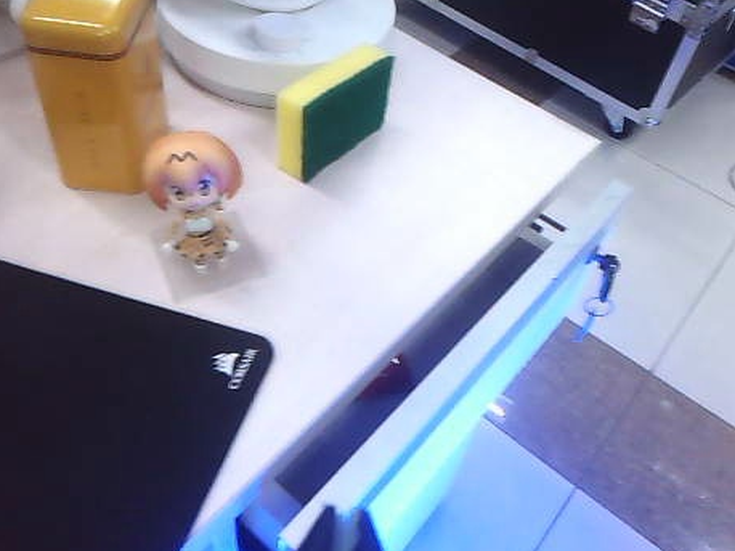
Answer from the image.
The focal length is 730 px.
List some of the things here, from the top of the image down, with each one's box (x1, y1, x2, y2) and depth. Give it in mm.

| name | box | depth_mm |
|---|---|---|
| yellow green sponge | [276, 45, 393, 182] | 527 |
| anime figurine | [143, 132, 242, 271] | 418 |

